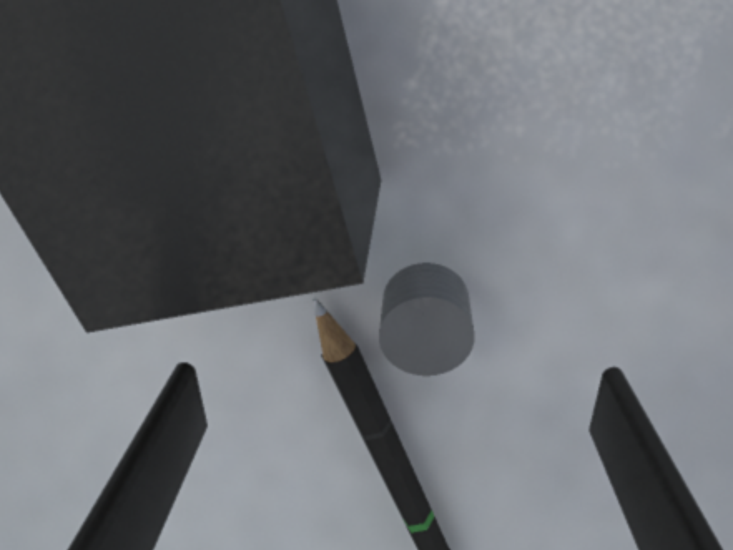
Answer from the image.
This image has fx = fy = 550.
Give me the depth of the pencil at [384, 446].
Answer: I'd estimate 0.154 m.
Along the viewing direction, how far away is the block at [170, 123]?
Answer: It's roughly 0.076 m from the lens.
From the camera's point of view, how much farther is the surface at [697, 434] than the surface at [464, 203]?
Answer: The surface at [697, 434] is farther by 0.028 m.
Hey, which is nearer the camera, the surface at [687, 93] or the surface at [301, 446]?
Answer: The surface at [687, 93] is closer.
If I drew a straight line from the block at [170, 123] to the pencil at [384, 446], how long would it be?
Answer: Estimated: 0.109 m.
Give the depth of the cap at [426, 319] relative to the camera.
Answer: 0.124 m, roughly.
Tell me if the surface at [512, 303] is nearer to the camera than 0.11 m. (yes/no)
Answer: No
Is it more than 0.3 m from the camera to the surface at [323, 517]? (yes/no)
Answer: No
